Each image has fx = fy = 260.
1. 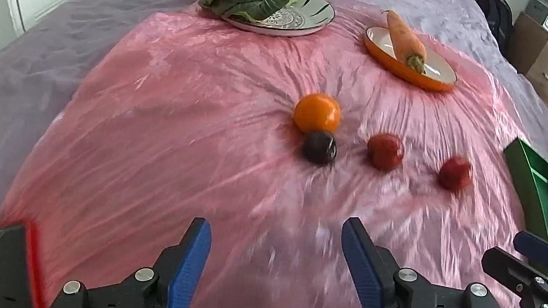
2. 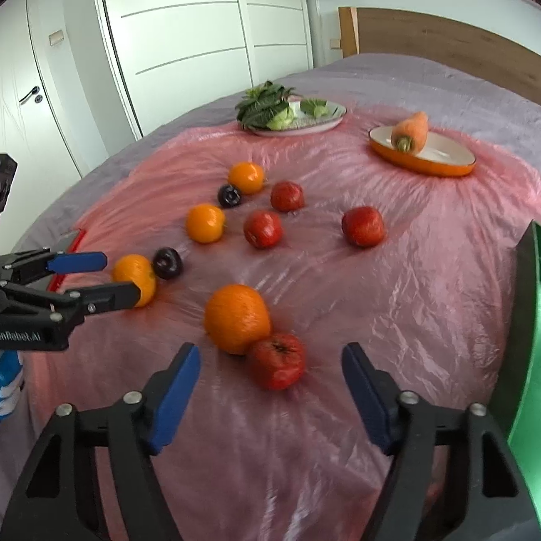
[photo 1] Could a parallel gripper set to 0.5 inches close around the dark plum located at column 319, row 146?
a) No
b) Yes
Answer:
a) No
